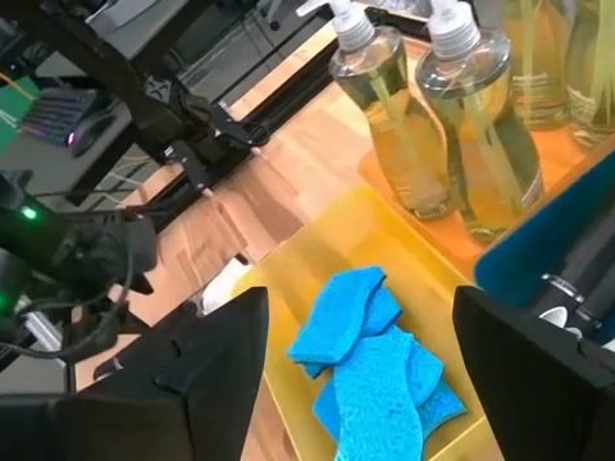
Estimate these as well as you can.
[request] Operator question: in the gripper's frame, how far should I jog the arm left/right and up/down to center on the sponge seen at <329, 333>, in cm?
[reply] left by 0.7 cm; down by 15.7 cm
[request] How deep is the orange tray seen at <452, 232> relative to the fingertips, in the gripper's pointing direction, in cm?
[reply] 30.3 cm
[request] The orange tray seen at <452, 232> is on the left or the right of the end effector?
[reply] right
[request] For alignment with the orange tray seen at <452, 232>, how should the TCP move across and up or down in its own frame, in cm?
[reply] right by 11.9 cm; down by 9.5 cm
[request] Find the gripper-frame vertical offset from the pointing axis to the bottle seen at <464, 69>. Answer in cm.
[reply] up by 6.0 cm
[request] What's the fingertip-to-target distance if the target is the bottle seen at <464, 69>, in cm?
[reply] 20.6 cm
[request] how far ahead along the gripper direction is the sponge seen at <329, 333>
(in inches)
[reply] 8.4 in
